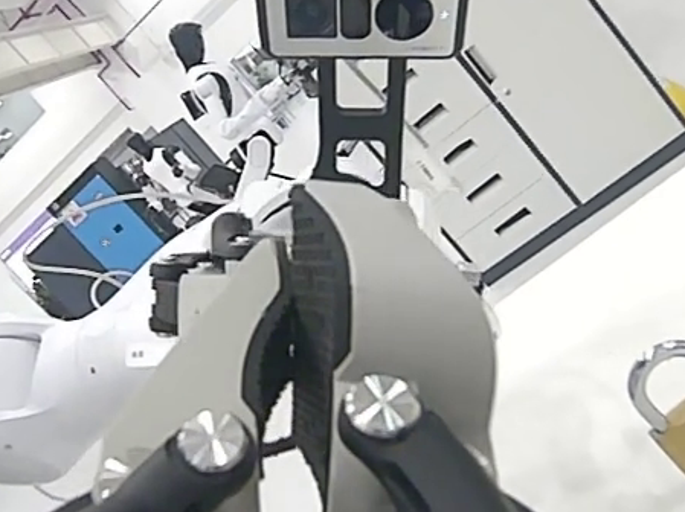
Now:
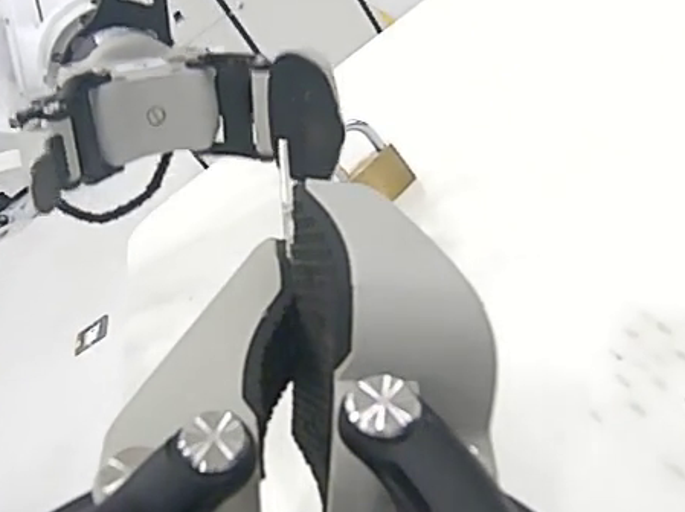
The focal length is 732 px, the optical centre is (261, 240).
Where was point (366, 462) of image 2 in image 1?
on the gripper
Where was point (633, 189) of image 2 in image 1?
out of view
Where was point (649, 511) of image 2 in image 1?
out of view
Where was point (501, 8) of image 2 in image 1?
out of view
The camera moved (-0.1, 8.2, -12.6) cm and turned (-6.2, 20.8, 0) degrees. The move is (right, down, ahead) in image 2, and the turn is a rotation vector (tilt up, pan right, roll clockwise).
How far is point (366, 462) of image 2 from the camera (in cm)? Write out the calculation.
Match in image 1: it moves with the camera, so can't triangulate
Depth ≈ 8.6 cm
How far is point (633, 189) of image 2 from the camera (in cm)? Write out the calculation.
Match in image 1: out of view, so can't triangulate
Depth ≈ 35.0 cm
